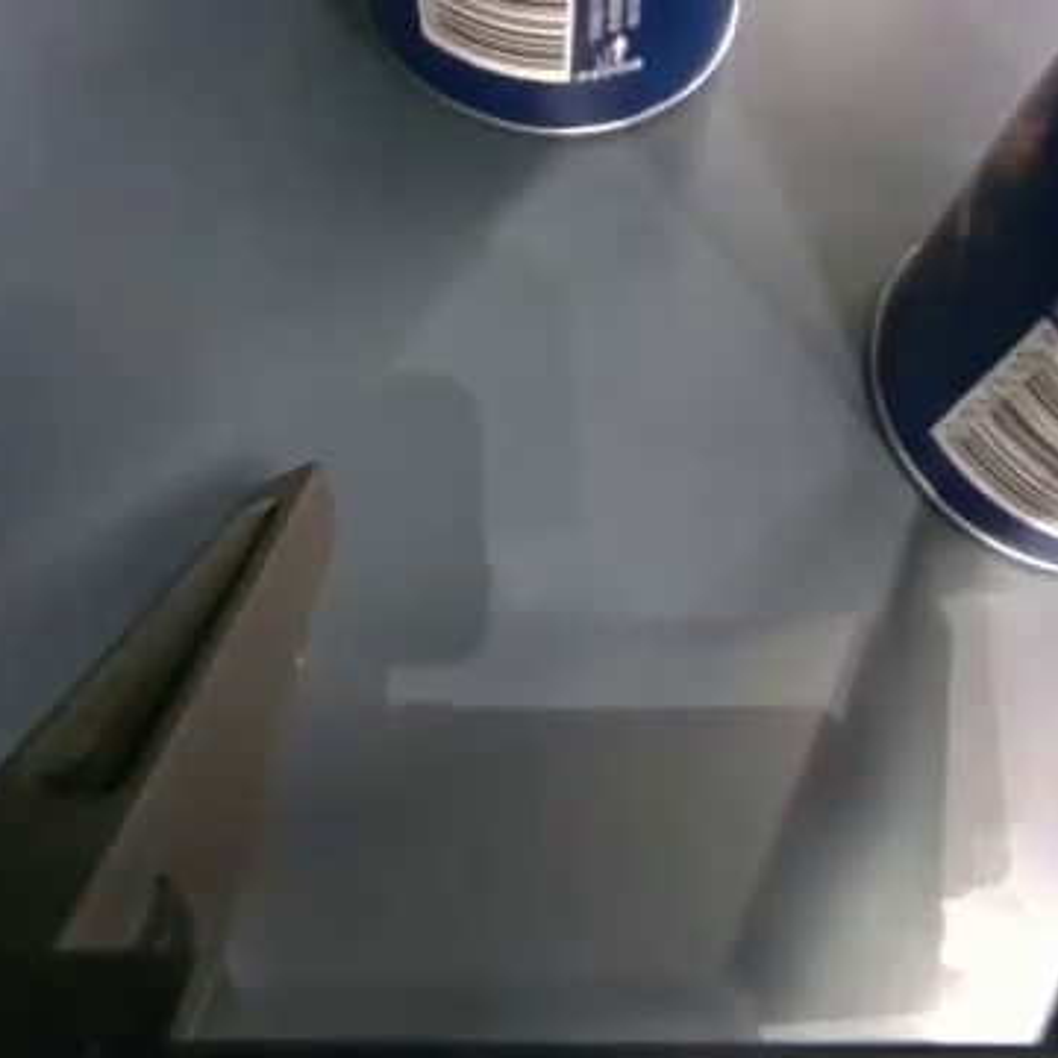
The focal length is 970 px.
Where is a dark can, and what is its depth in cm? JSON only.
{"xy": [565, 69], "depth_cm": 15.3}
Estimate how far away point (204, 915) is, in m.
0.086
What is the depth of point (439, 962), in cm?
13.0
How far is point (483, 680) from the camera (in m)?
0.141
